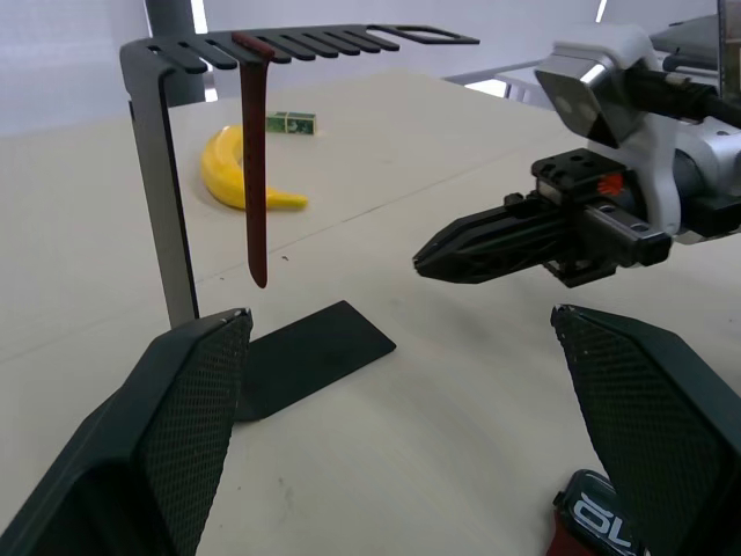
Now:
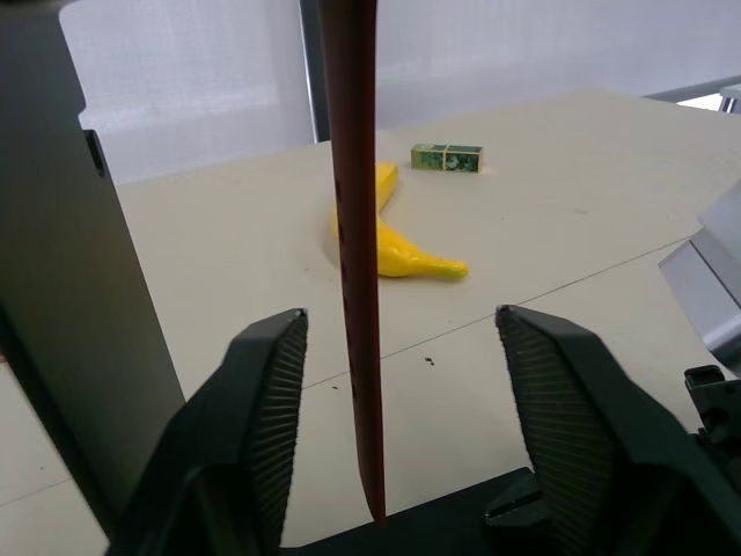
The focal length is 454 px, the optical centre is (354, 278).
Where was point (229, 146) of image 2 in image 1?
[69, 105]
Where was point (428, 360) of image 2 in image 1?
[284, 258]
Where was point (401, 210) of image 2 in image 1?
hidden
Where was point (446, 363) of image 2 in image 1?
[297, 258]
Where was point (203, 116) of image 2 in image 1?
[36, 72]
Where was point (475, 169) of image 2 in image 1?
[311, 132]
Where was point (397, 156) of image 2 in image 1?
hidden
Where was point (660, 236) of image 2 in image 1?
[438, 178]
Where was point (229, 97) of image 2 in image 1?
[65, 55]
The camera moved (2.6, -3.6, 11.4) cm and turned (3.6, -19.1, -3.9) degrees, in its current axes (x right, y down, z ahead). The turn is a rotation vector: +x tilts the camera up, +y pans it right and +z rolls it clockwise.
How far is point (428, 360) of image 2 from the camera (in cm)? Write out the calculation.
In image 1: (284, 258)
Lens distortion: small
With the camera's turn undone = (284, 258) rotated by (-3.6, 19.1, 3.9) degrees = (437, 287)
Shift in y = 287 - 360 = -73 px
Pixels from centre = 287 - 278 = 9 px
Depth = (focal length · move down - pixels from centre · move ahead) / shift = (454 · (-3.6) - 9 · 11.4) / (-73) = (-1634.4 - 102.6) / (-73) = -1737 / (-73) = 23.8 cm
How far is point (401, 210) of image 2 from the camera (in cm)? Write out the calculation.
In image 1: hidden, so can't triangulate
Estimated depth ≈ 39.7 cm
